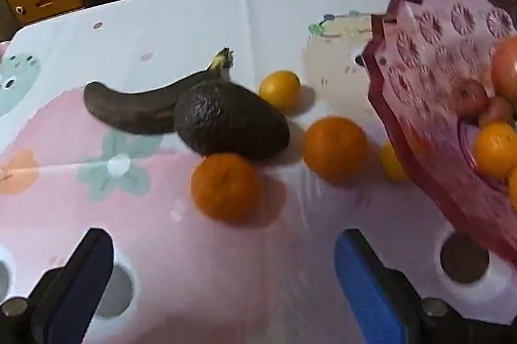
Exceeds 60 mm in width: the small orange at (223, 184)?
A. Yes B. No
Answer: B
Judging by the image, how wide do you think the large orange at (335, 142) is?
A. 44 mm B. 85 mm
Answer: A
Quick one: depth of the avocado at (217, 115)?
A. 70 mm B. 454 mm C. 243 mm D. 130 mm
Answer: C
